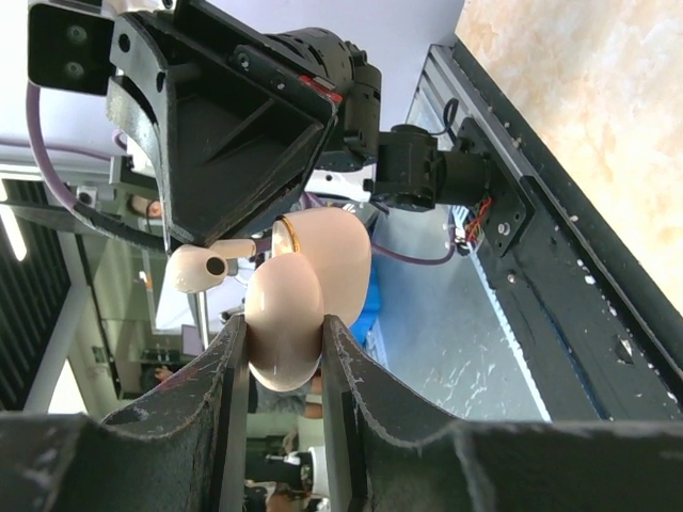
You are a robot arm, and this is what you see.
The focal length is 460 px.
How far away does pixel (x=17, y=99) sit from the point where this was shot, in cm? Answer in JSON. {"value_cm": 71.9}
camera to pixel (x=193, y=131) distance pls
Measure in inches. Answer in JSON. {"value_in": 6.7}
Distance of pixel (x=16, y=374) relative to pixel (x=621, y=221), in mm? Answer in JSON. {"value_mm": 4577}
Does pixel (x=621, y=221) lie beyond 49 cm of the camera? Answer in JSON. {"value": false}
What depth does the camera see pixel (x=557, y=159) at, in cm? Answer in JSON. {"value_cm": 45.2}
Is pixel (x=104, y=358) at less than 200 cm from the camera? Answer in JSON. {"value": false}
